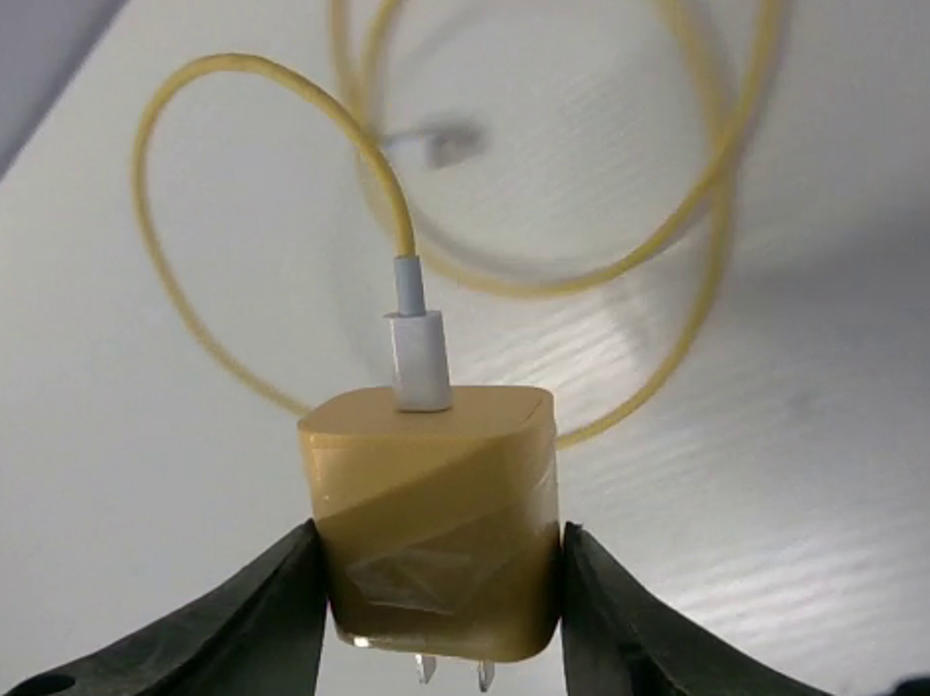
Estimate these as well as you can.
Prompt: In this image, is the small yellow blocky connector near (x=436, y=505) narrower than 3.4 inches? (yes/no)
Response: yes

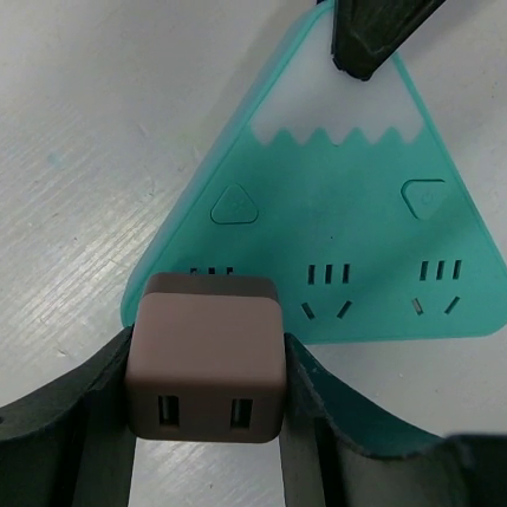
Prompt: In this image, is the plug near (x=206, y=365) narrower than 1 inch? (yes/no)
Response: no

